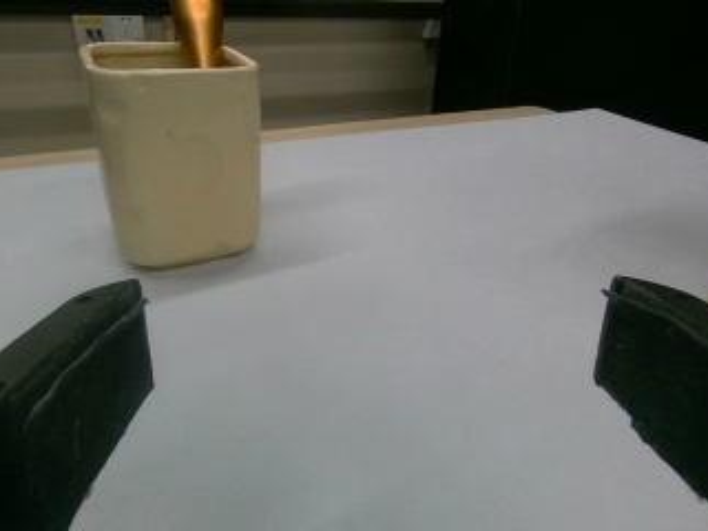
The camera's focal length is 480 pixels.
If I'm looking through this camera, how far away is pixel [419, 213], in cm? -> I'd estimate 36.3 cm.
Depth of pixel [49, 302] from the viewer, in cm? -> Roughly 23.9 cm from the viewpoint.
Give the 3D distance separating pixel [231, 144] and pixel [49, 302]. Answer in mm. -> Straight line: 125 mm.
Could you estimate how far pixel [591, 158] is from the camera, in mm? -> Looks like 508 mm.
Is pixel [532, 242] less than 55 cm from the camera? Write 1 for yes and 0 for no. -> 1
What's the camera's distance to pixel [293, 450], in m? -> 0.182 m, roughly.
